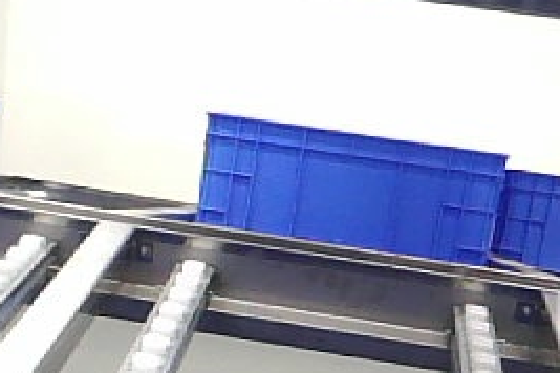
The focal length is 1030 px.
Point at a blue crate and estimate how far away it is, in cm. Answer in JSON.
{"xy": [349, 189], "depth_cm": 149.7}
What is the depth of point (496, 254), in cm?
182.8
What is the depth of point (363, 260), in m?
1.124
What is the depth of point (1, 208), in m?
1.133
